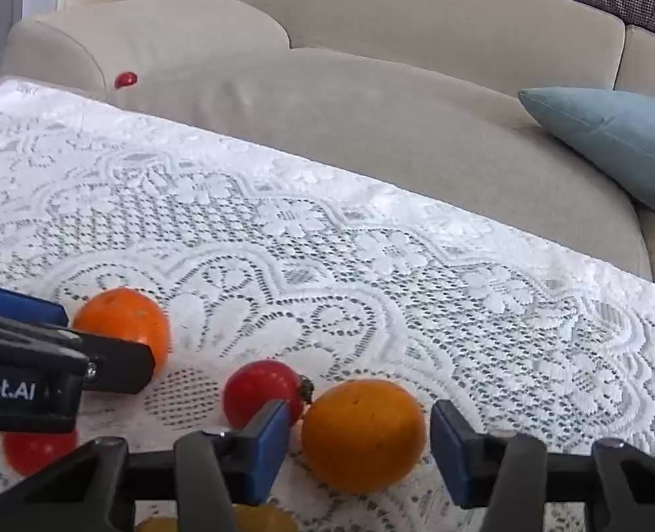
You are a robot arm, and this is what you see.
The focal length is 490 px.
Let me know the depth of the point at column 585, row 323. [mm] 294 mm
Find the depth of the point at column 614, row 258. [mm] 425 mm
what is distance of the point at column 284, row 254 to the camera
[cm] 30.9 cm
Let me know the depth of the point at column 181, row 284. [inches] 10.6 in
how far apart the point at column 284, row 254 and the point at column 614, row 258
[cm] 32.6 cm
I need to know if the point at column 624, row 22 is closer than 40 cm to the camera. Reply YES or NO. NO
